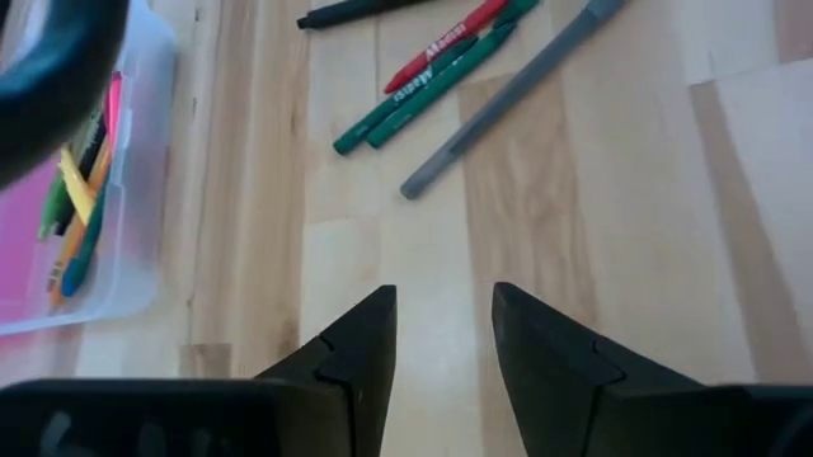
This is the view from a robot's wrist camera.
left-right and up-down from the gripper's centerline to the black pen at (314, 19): Left by 0.07 m, up by 0.09 m.
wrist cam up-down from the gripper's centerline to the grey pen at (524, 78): Up by 0.06 m.
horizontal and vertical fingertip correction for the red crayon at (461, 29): Right by 0.01 m, up by 0.08 m.
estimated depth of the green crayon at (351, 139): 0.21 m.
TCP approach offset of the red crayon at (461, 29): 0.12 m.
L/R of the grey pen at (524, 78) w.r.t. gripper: Right.
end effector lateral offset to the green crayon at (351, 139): Left by 0.04 m.
